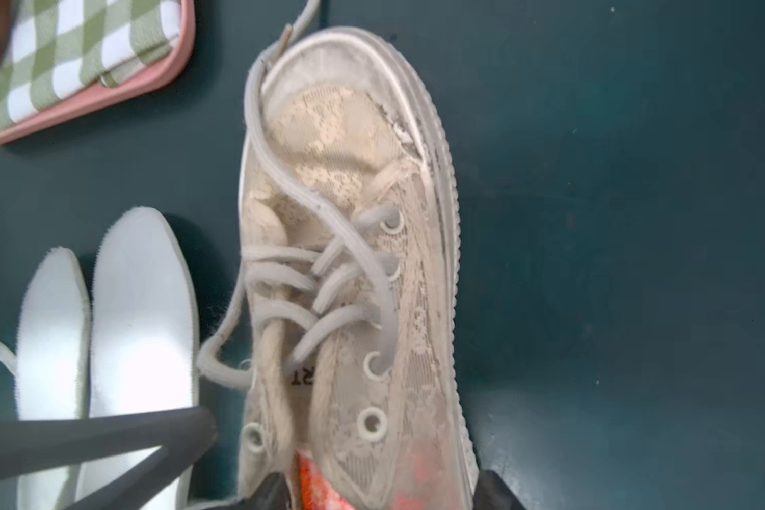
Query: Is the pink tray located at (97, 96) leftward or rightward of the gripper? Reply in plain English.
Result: It's left for the pink tray located at (97, 96).
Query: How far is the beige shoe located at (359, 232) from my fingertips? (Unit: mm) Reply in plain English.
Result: Around 74 millimeters, I'd say.
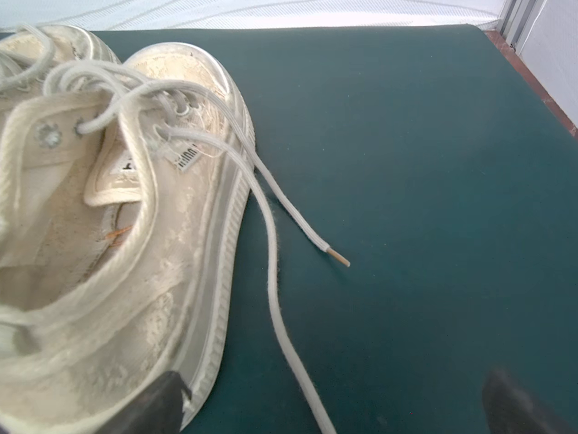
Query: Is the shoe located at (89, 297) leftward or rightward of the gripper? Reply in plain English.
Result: It's left for the shoe located at (89, 297).
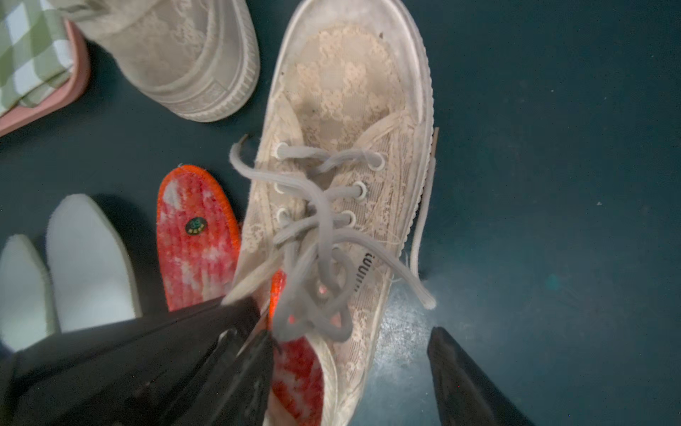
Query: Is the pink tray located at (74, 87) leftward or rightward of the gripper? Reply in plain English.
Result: It's left for the pink tray located at (74, 87).
